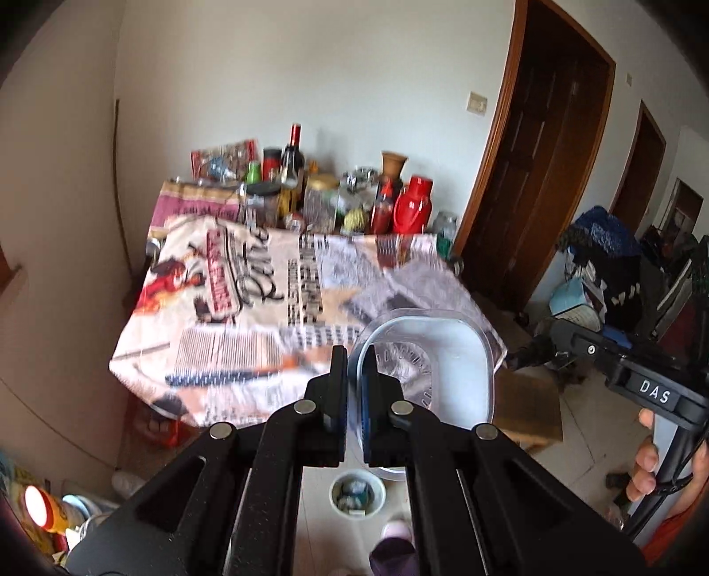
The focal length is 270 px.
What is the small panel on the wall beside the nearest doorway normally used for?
Switching lights on and off

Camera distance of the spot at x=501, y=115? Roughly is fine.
About 87cm

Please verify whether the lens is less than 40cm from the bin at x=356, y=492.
No

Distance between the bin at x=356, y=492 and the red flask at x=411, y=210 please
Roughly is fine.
About 93cm

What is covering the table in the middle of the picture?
A printed tablecloth

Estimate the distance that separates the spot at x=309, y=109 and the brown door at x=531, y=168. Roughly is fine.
About 154cm

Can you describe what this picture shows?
A black gripper holds a clear whitish plastic container in front of a table with a printed cloth and many bottles and jars at the back, in a room with brown doors and a cluttered pile of things on the right.

